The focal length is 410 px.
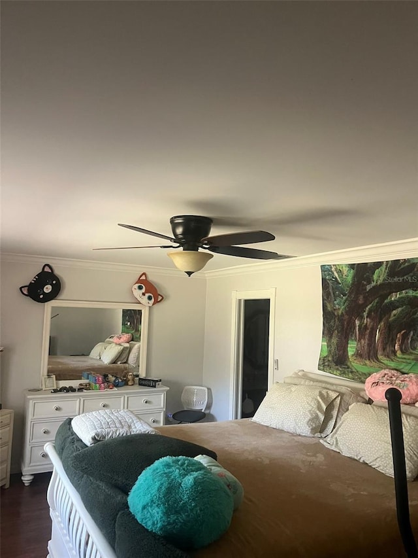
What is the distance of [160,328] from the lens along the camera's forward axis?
511 centimetres

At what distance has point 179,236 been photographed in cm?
238

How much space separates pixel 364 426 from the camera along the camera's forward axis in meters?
2.64

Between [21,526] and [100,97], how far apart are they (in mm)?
3284

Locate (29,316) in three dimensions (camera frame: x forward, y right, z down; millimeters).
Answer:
(4324, -1894, 392)

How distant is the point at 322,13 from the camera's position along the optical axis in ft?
2.59

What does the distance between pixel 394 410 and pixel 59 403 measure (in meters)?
3.64

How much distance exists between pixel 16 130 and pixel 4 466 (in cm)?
354

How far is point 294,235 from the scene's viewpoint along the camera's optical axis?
114 inches

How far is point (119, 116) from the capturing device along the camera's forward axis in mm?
1224

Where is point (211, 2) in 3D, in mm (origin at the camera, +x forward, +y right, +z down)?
(768, 4, -515)

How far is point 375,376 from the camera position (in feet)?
10.2

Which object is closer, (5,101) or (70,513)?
(5,101)

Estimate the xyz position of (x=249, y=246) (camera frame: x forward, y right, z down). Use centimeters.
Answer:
(324, 32, -25)

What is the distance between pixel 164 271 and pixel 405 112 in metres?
4.11

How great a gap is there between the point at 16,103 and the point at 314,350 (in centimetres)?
324

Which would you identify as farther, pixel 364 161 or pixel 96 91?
pixel 364 161

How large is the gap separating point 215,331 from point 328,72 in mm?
4405

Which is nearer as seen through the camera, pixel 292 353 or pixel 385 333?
pixel 385 333

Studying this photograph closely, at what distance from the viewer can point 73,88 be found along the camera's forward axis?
3.52 ft

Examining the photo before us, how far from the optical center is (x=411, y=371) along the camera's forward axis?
2.93 metres

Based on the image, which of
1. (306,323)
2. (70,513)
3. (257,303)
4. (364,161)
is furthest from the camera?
(257,303)

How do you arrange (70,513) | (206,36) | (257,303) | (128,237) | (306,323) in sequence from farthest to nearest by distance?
(257,303), (306,323), (128,237), (70,513), (206,36)
